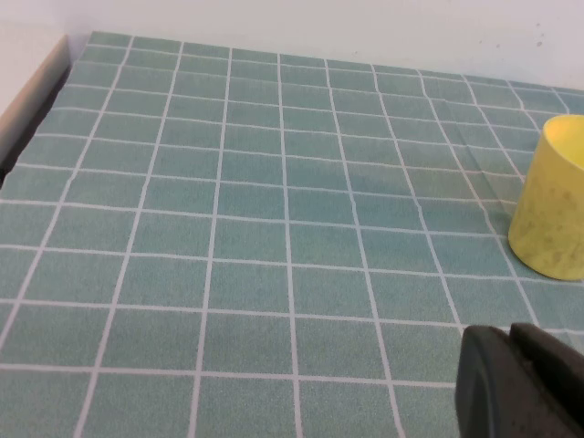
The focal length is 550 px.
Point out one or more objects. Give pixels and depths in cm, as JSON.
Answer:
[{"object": "yellow cup", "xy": [554, 208], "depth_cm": 32.8}]

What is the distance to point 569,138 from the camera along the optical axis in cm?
35.6

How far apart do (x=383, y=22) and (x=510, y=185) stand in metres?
0.224

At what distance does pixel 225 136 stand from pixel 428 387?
250mm

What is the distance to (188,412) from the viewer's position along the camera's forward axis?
0.254m

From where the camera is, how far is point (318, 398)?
268 millimetres

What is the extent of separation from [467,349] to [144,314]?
8.41 inches

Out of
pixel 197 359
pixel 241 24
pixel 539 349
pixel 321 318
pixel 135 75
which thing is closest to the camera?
pixel 539 349

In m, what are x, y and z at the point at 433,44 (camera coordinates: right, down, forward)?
(0.143, -0.185, 0.571)

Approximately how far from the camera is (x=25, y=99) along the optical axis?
0.461 m

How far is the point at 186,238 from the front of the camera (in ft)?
1.121

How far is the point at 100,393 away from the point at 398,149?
30.1 centimetres

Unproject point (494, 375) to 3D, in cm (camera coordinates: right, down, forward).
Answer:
(3.3, 2.5, 9.3)

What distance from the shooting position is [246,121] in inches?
18.08

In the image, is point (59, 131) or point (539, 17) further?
point (539, 17)

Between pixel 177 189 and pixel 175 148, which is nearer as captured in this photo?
pixel 177 189

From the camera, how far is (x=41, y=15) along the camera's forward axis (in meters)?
0.542

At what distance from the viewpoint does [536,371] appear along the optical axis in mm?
93
